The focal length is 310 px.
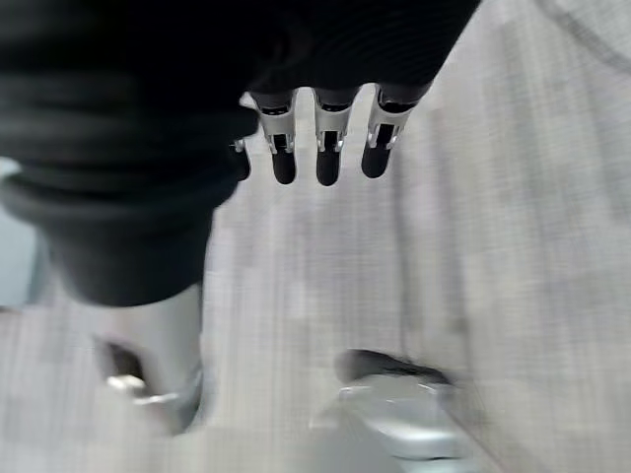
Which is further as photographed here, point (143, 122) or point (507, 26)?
point (507, 26)

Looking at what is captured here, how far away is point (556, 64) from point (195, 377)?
2.560ft

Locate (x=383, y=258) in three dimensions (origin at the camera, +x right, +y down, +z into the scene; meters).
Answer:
(0.155, 0.013, 0.583)

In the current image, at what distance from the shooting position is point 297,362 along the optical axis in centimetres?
59.8

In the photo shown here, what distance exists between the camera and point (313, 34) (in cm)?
6.1

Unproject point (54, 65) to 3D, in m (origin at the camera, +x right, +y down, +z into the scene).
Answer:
(-0.031, -0.023, 0.039)

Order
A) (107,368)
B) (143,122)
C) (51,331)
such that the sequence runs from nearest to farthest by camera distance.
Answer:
(143,122)
(107,368)
(51,331)

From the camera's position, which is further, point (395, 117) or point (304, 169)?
point (304, 169)

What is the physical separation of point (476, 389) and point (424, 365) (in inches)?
3.35

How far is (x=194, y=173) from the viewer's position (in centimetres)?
5.8

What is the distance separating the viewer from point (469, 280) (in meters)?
0.54

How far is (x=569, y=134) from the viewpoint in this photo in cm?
53.6

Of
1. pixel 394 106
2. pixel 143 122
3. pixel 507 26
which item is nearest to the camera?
pixel 143 122

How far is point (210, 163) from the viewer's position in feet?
0.20

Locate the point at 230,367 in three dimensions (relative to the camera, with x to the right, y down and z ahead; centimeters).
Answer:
(-14.5, 23.8, 64.1)

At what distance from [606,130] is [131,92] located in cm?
74.4

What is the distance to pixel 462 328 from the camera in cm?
53.1

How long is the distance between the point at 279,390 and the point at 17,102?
0.63 meters

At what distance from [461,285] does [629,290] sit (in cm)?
23.7

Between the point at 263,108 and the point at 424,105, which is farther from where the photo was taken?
the point at 424,105

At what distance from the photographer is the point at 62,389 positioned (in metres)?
0.79

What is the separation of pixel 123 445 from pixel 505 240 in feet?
2.95

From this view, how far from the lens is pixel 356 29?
0.204ft
